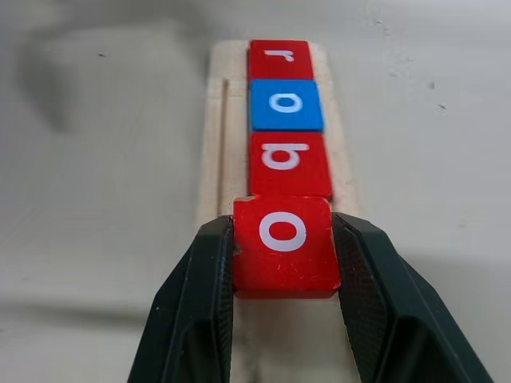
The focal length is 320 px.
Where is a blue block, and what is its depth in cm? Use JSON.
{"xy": [284, 105], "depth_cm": 13.7}
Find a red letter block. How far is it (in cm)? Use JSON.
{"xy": [284, 254], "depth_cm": 8.9}
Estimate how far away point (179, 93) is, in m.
0.152
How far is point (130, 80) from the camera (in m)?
0.156
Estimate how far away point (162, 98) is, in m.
0.150
